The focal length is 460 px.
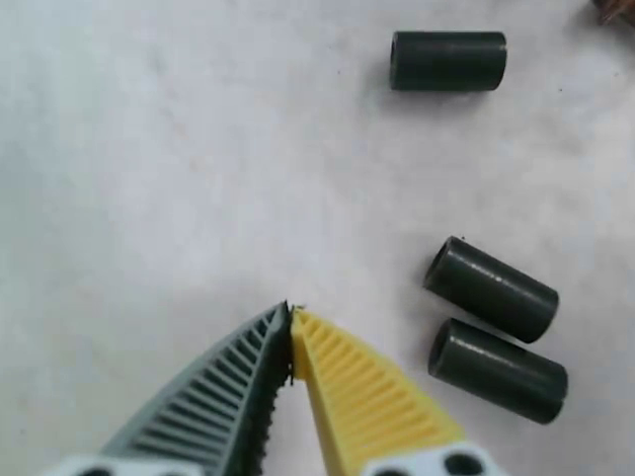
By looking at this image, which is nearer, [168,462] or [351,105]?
[168,462]

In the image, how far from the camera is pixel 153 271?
0.492 ft

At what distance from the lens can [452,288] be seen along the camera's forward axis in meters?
0.14

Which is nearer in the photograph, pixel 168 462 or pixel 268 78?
pixel 168 462

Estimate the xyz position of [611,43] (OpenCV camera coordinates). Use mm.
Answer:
(104, -69, 161)

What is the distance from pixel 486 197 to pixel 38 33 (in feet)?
0.57

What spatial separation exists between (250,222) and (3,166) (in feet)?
0.29

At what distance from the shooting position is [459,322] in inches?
5.24

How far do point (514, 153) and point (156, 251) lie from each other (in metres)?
0.12

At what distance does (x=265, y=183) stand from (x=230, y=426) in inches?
3.46

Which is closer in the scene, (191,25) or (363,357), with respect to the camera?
(363,357)

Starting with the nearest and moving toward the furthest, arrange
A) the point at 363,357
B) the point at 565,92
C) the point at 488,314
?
the point at 363,357 → the point at 488,314 → the point at 565,92

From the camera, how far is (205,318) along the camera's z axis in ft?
0.48

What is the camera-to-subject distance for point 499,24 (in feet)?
0.54

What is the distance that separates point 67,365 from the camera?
145mm

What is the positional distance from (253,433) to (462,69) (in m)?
0.12

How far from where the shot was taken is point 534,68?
0.16m

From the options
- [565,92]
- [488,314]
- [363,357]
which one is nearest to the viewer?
[363,357]

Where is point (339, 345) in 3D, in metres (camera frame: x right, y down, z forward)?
(0.005, 0.026, 0.111)

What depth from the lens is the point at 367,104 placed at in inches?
6.29

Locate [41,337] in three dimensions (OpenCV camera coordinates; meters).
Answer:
(-0.088, 0.032, 0.147)

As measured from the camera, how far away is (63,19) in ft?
0.56

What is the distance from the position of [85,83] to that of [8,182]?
0.144ft
